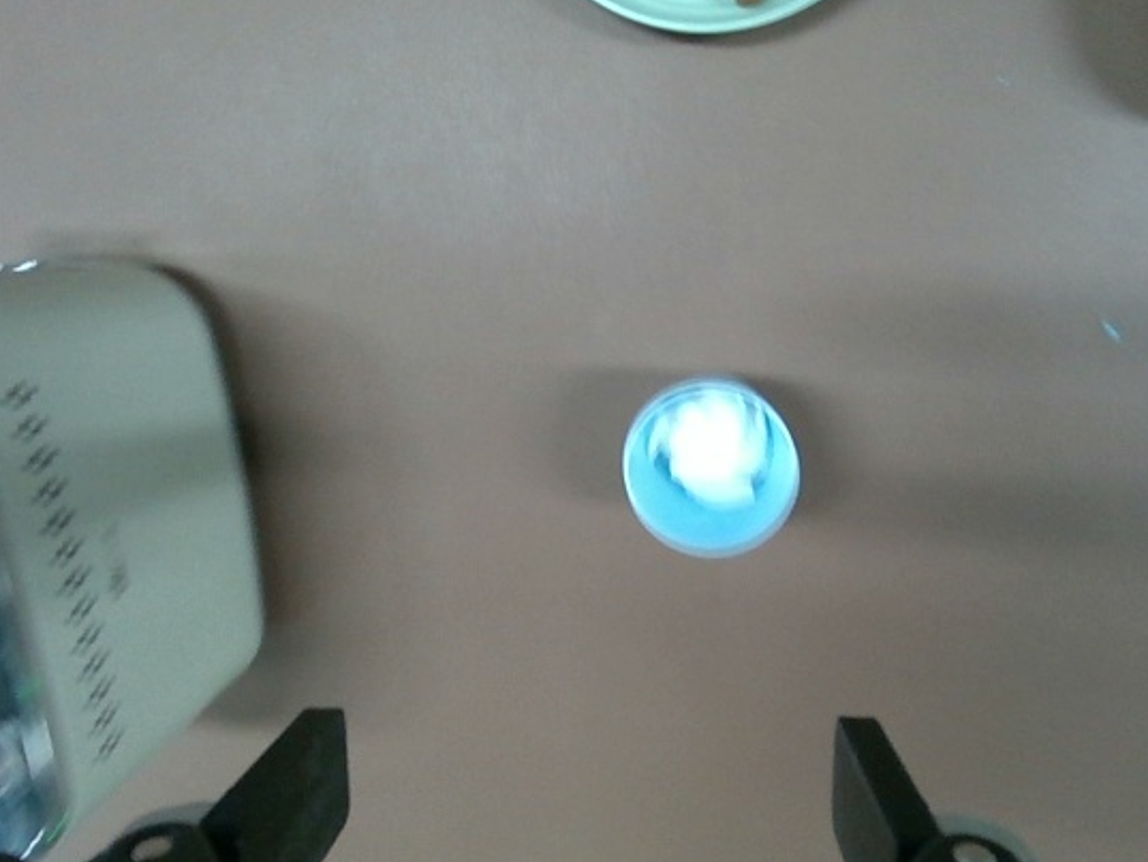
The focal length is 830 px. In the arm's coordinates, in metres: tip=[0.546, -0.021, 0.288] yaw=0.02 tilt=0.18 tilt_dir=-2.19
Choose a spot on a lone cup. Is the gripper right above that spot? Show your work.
Lone cup: pixel (710, 463)
Spot straight below the gripper: (678, 449)
Offset right in the picture ≈ 0.017 m
Offset up in the picture ≈ -0.007 m
Picture right, in the arm's axes = (cos(yaw), sin(yaw)) = (cos(0.02), sin(0.02)) = (1.000, 0.020)
Picture up, in the arm's axes = (-sin(yaw), cos(yaw)) = (-0.020, 1.000)
Move = offset right × picture right + offset up × picture up = 0.017 × (1.000, 0.020) + (-0.007) × (-0.020, 1.000) = (0.017, -0.007) m
Target = tip + move = (0.546, -0.021) + (0.017, -0.007) = (0.563, -0.028) m
Distance to move = √(0.017² + (-0.007)²) = 0.018 m
Lined up (within 0.02 m)? 0.018 < 0.02, so yes
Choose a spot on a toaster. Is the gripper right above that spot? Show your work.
Toaster: pixel (92, 537)
Spot straight below the gripper: (678, 449)
Offset right in the picture ≈ -0.244 m
Offset up in the picture ≈ -0.015 m
Picture right, in the arm's axes = (cos(yaw), sin(yaw)) = (cos(0.02), sin(0.02)) = (1.000, 0.020)
Picture up, in the arm's axes = (-sin(yaw), cos(yaw)) = (-0.020, 1.000)
Move = offset right × picture right + offset up × picture up = -0.244 × (1.000, 0.020) + (-0.015) × (-0.020, 1.000) = (-0.244, -0.020) m
Target = tip + move = (0.546, -0.021) + (-0.244, -0.020) = (0.302, -0.041) m
Distance to move = √((-0.244)² + (-0.020)²) = 0.245 m
Lined up (within 0.02 m)? 0.245 ≥ 0.02, so no
